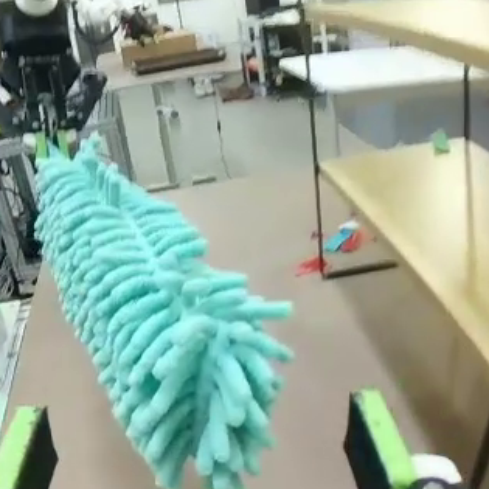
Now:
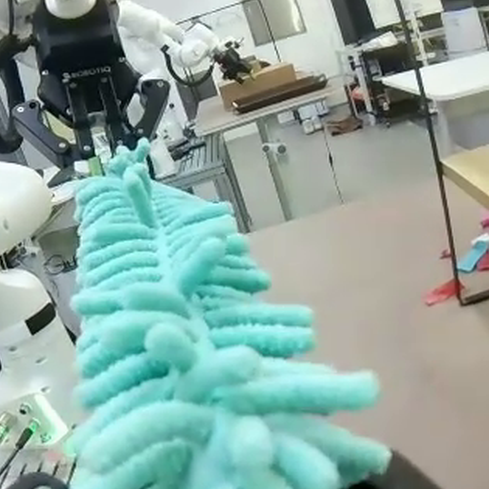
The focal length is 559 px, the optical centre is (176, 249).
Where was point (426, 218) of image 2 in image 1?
[302, 200]
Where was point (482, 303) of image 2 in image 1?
[341, 278]
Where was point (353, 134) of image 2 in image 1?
[243, 103]
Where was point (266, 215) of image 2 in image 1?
[150, 170]
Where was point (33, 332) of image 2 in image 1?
out of view
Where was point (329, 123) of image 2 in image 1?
[222, 89]
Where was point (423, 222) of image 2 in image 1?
[299, 204]
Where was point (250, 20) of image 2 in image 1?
out of view
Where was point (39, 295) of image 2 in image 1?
out of view
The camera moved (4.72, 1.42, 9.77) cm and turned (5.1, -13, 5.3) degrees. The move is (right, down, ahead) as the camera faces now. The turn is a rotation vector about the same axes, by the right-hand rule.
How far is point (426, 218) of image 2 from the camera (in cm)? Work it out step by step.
Match in image 1: (302, 200)
Lens distortion: too large to triangulate
Estimated depth ~ 76.0 cm
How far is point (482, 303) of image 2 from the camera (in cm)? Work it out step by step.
Match in image 1: (341, 278)
Lens distortion: too large to triangulate
Estimated depth ~ 52.6 cm
